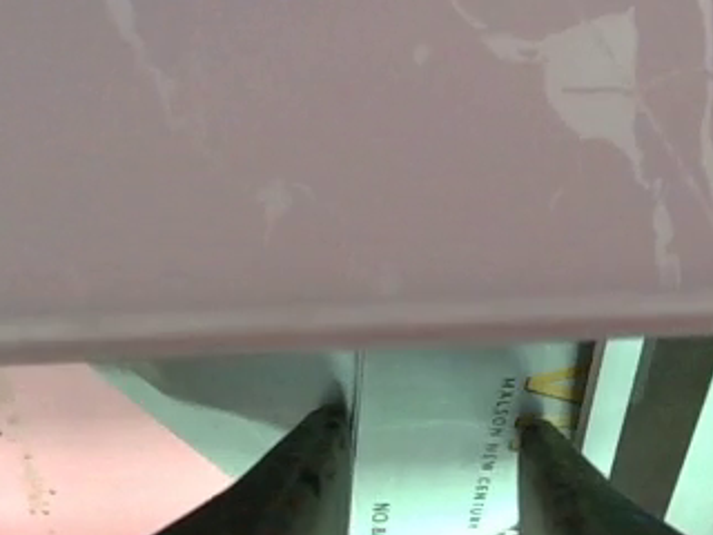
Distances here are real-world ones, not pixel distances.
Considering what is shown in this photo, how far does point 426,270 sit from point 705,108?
0.03 meters

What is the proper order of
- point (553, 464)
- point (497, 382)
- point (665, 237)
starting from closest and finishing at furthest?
point (665, 237) < point (553, 464) < point (497, 382)

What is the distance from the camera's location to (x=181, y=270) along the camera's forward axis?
0.06 metres

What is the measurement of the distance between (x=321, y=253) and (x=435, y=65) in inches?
0.88

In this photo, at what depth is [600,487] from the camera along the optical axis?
110 mm

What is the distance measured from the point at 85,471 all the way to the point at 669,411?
97mm

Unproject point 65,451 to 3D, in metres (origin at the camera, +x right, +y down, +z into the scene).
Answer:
(-0.047, 0.030, 0.161)

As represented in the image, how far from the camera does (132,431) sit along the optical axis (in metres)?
0.16

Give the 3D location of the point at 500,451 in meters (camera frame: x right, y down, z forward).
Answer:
(0.024, 0.030, 0.154)

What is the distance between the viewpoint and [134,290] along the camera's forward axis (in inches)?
2.47

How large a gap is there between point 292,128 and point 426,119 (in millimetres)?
10

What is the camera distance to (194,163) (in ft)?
0.23

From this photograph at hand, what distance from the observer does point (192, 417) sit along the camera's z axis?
155mm

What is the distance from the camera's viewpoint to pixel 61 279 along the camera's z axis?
0.06m

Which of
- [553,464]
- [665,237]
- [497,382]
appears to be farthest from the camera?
[497,382]

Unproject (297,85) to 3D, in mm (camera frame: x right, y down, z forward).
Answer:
(-4, -14, 77)

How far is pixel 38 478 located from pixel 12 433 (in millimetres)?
12

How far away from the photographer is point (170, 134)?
2.89 inches

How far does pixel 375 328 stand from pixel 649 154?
26 millimetres

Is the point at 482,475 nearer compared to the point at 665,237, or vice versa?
the point at 665,237

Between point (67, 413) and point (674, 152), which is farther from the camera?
point (67, 413)

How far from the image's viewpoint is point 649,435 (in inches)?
5.97

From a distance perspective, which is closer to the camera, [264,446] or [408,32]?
[408,32]
